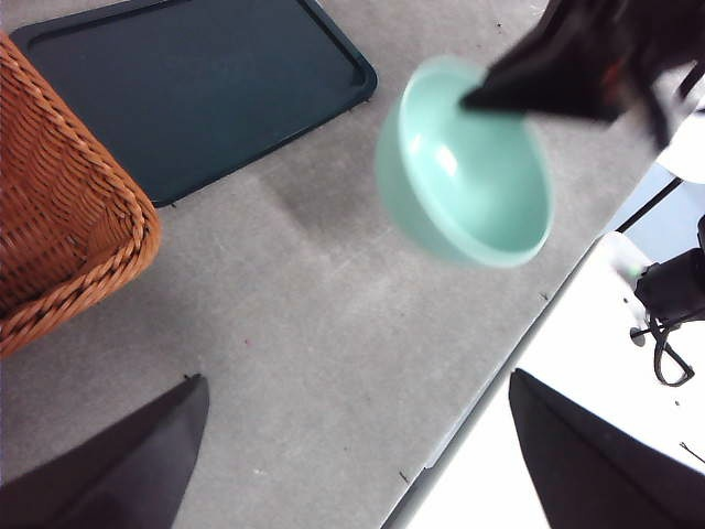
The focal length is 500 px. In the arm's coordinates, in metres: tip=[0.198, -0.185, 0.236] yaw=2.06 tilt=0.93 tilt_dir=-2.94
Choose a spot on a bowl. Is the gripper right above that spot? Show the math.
Bowl: at (467, 166)
Going straight down, the gripper lands at: (238, 485)
Gap right in the picture ≈ 0.129 m
Gap up in the picture ≈ 0.209 m
Picture right, in the arm's axes = (cos(yaw), sin(yaw)) = (cos(2.06), sin(2.06)) = (-0.470, 0.883)
Picture up, in the arm's axes = (-sin(yaw), cos(yaw)) = (-0.883, -0.470)
Move = gap right × picture right + gap up × picture up = 0.129 × (-0.470, 0.883) + 0.209 × (-0.883, -0.470) = (-0.245, 0.016) m
Goal = tip + move = (0.198, -0.185) + (-0.245, 0.016) = (-0.047, -0.169) m
Distance to move = √((-0.245)² + 0.016²) = 0.246 m
Lined up (within 0.02 m)? 0.246 ≥ 0.02, so no
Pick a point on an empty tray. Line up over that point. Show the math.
Empty tray: at (186, 89)
Going straight down, the gripper lands at: (238, 485)
Gap right in the picture ≈ -0.076 m
Gap up in the picture ≈ 0.282 m
Picture right, in the arm's axes = (cos(yaw), sin(yaw)) = (cos(2.06), sin(2.06)) = (-0.470, 0.883)
Picture up, in the arm's axes = (-sin(yaw), cos(yaw)) = (-0.883, -0.470)
Move = gap right × picture right + gap up × picture up = -0.076 × (-0.470, 0.883) + 0.282 × (-0.883, -0.470) = (-0.213, -0.200) m
Goal = tip + move = (0.198, -0.185) + (-0.213, -0.200) = (-0.015, -0.385) m
Distance to move = √((-0.213)² + (-0.200)²) = 0.292 m
Lined up before the move (within 0.02 m)? 0.292 ≥ 0.02, so no
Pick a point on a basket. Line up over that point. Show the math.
Basket: at (55, 220)
Going straight down, the gripper lands at: (238, 485)
Gap right in the picture ≈ -0.131 m
Gap up in the picture ≈ 0.143 m
Picture right, in the arm's axes = (cos(yaw), sin(yaw)) = (cos(2.06), sin(2.06)) = (-0.470, 0.883)
Picture up, in the arm's axes = (-sin(yaw), cos(yaw)) = (-0.883, -0.470)
Move = gap right × picture right + gap up × picture up = -0.131 × (-0.470, 0.883) + 0.143 × (-0.883, -0.470) = (-0.065, -0.183) m
Goal = tip + move = (0.198, -0.185) + (-0.065, -0.183) = (0.133, -0.368) m
Distance to move = √((-0.065)² + (-0.183)²) = 0.194 m
Lined up before the move (within 0.02 m)? 0.194 ≥ 0.02, so no
